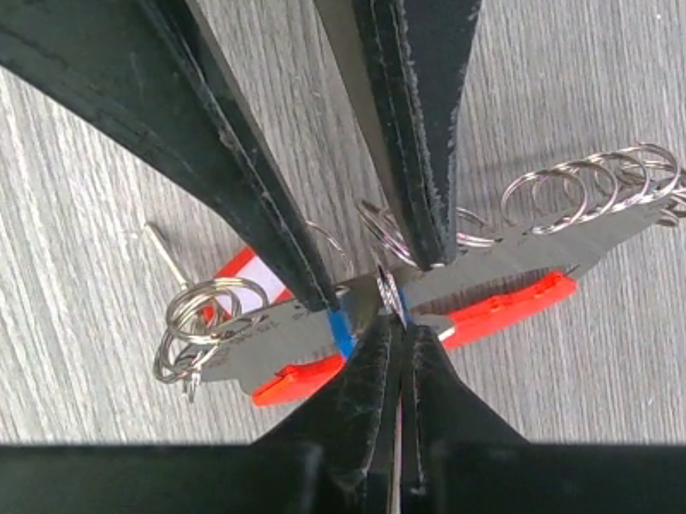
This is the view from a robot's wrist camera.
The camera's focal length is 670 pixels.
Looking at point (x=7, y=273) and point (x=433, y=376), the camera sits closer to point (x=433, y=376).
The camera sees point (x=309, y=141) at a depth of 224 millimeters.
Relative to the camera, point (x=59, y=40) sits at a depth of 66 millimeters.
In camera coordinates, point (x=475, y=131) has a depth of 229 millimeters.
In this image, the depth of point (x=484, y=338) is roughly 240 millimeters.
